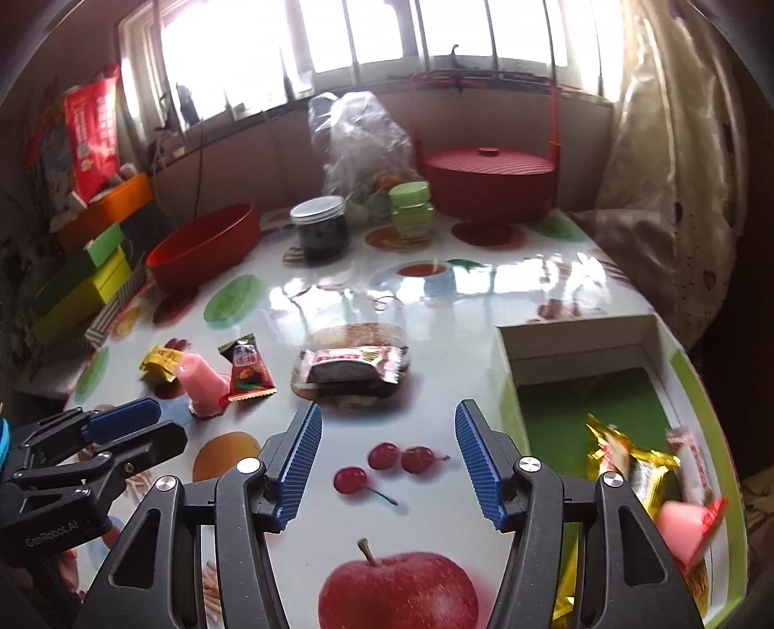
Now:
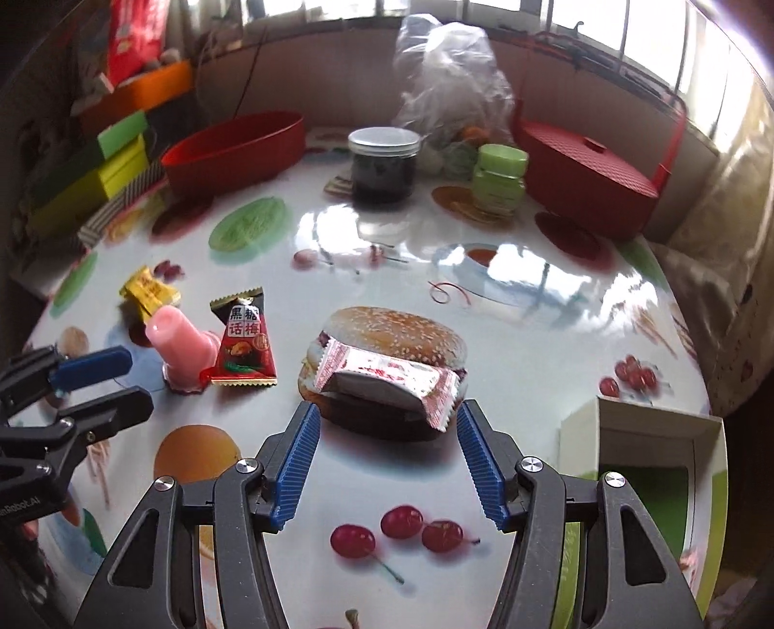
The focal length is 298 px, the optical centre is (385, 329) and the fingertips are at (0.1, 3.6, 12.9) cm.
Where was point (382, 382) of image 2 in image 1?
[344, 362]
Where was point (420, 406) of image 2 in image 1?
[375, 371]
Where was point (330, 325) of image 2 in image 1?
[306, 345]
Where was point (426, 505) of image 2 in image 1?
[399, 439]
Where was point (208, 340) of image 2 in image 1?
[221, 378]
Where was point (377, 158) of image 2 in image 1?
[315, 224]
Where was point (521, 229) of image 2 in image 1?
[439, 241]
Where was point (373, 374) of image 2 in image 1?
[336, 359]
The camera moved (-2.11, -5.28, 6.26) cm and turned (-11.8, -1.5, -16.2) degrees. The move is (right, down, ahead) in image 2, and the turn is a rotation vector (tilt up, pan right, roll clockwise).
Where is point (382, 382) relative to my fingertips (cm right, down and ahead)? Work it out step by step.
Match in image 1: (344, 362)
Lens distortion: small
With the camera's turn undone = (344, 362) rotated by (11.8, 1.5, 16.2) degrees = (353, 290)
Parallax in y = 290 − 382 = -92 px
Pixels from centre = 290 − 329 = -39 px
Depth = (focal length × move down − pixels from centre × move ahead) ÷ parallax = (298 × (-5.28) − (-39) × 6.26) ÷ (-92) = (-1573.44 − (-244.14)) ÷ (-92) = -1329.3 ÷ (-92) = 14.4 cm
Right of the camera = (x − centre x) × depth ÷ focal length = (382 − 385) × 14.4 ÷ 298 = -0.1 cm
Down from the camera = (y − centre y) × depth ÷ focal length = (382 − 329) × 14.4 ÷ 298 = 2.6 cm
Offset = (right, down, depth) − fingertips = (-0.1, 2.6, 14.4) − (0.1, 3.6, 12.9) = (-0.2, -1.0, 1.5) cm
Between the fingers? no
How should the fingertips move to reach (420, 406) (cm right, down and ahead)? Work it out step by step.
Match in image 1: (375, 371)
Lens distortion: small
With the camera's turn undone = (375, 371) rotated by (11.8, 1.5, 16.2) degrees = (380, 307)
Parallax in y = 307 − 406 = -99 px
Pixels from centre = 307 − 329 = -22 px
Depth = (focal length × move down − pixels from centre × move ahead) ÷ parallax = (298 × (-5.28) − (-22) × 6.26) ÷ (-99) = (-1573.44 − (-137.72)) ÷ (-99) = -1435.72 ÷ (-99) = 14.5 cm
Right of the camera ≈ 1.7 cm
Down from the camera ≈ 3.9 cm
Offset = (right, down, depth) − fingertips = (1.7, 3.9, 14.5) − (0.1, 3.6, 12.9) = (1.6, 0.3, 1.6) cm
Between the fingers? maybe
